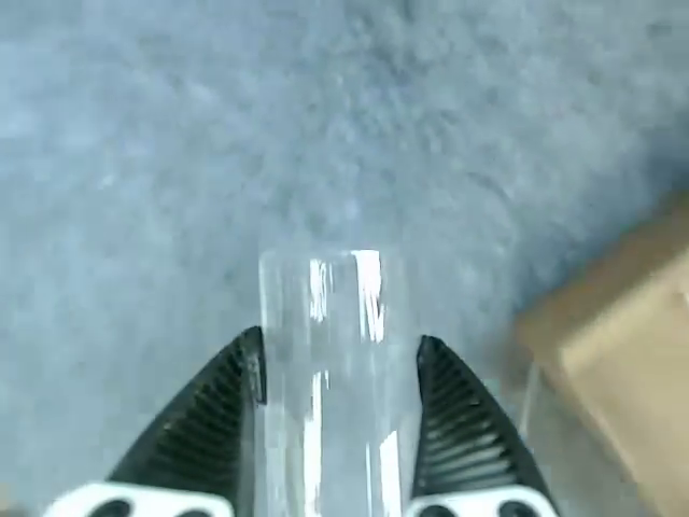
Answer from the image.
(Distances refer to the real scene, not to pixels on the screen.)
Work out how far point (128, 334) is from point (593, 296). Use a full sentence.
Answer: Measured in 3D, the distance from point (128, 334) to point (593, 296) is 164 mm.
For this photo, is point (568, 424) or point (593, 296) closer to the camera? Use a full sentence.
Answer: Measured from the camera, the closer of point (568, 424) and point (593, 296) is point (593, 296).
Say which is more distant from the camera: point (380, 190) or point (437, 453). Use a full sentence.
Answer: Of point (380, 190) and point (437, 453), the one farther from the camera is point (380, 190).
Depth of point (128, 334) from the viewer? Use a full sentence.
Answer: The depth of point (128, 334) is 182 mm.
